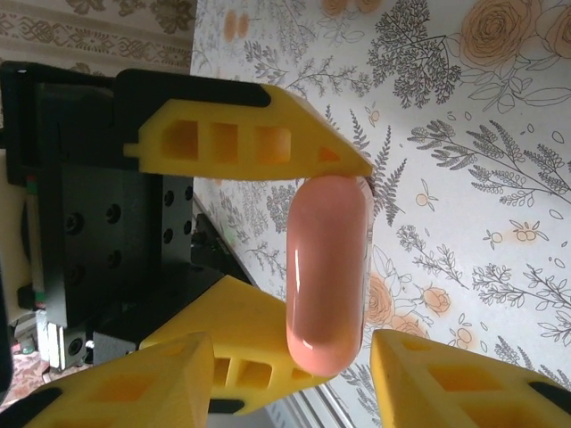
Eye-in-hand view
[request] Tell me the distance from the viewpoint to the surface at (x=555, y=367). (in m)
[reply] around 0.17 metres
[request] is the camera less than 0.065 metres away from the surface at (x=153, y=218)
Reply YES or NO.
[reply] NO
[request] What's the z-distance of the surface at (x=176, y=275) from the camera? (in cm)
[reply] around 15 centimetres
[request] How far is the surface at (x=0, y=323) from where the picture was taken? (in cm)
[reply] around 8 centimetres
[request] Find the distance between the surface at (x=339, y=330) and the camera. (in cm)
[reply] around 9 centimetres
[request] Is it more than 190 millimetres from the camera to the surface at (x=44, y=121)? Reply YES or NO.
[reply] NO
